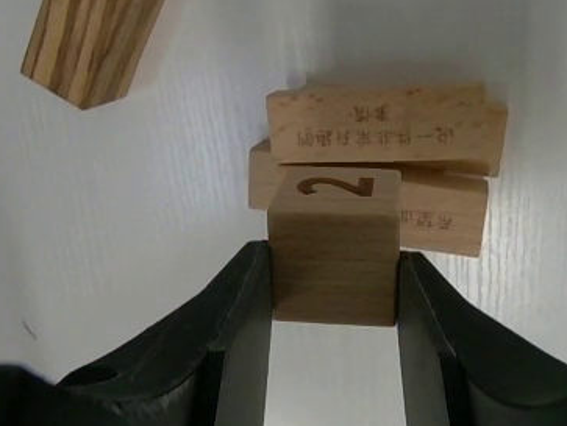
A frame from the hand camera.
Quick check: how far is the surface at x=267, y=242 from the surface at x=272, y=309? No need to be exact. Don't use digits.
Sixteen millimetres
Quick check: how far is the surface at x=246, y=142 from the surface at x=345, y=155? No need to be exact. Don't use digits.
Fifty-five millimetres
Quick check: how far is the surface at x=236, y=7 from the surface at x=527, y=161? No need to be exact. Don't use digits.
One hundred twenty-four millimetres
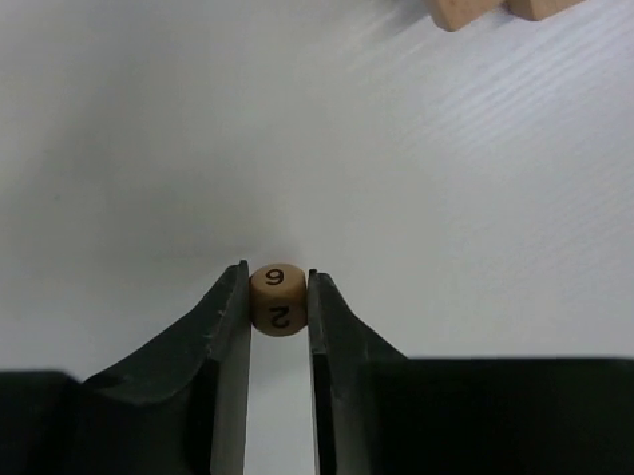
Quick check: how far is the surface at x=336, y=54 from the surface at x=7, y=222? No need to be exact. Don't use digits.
One hundred fifteen millimetres
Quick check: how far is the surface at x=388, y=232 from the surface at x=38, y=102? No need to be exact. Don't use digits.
One hundred fourteen millimetres
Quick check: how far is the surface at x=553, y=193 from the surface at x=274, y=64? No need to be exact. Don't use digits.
One hundred millimetres
